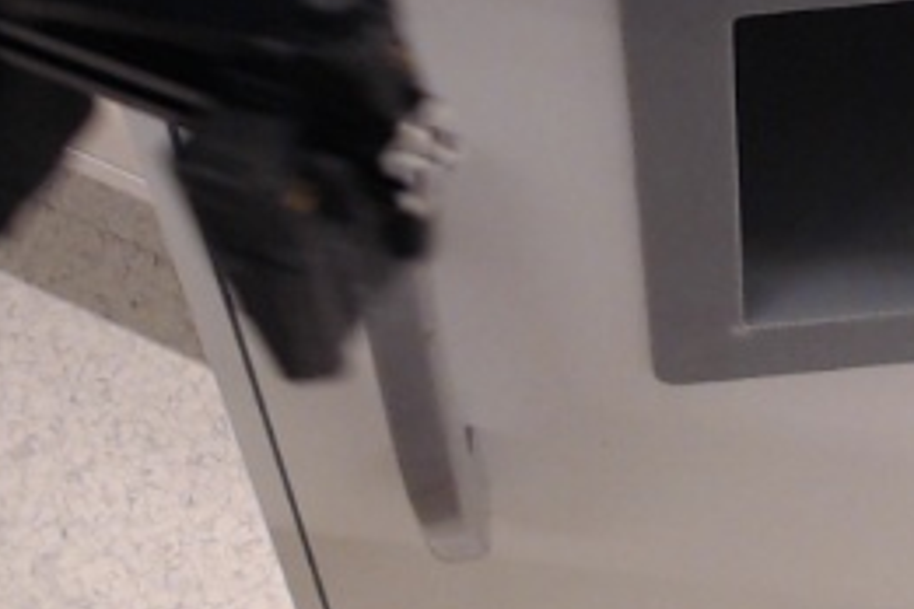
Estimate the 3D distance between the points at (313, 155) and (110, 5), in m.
0.028
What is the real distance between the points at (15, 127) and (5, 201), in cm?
1.1
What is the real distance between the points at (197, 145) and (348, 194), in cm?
2.2
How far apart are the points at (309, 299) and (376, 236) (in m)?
0.022
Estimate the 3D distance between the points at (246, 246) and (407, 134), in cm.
2.4
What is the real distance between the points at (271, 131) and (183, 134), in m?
0.010
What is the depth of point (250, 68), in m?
0.226
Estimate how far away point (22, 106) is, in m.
0.289
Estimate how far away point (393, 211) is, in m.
0.270
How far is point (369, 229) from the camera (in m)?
0.266
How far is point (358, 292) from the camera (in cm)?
26.8
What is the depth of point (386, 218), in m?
0.269
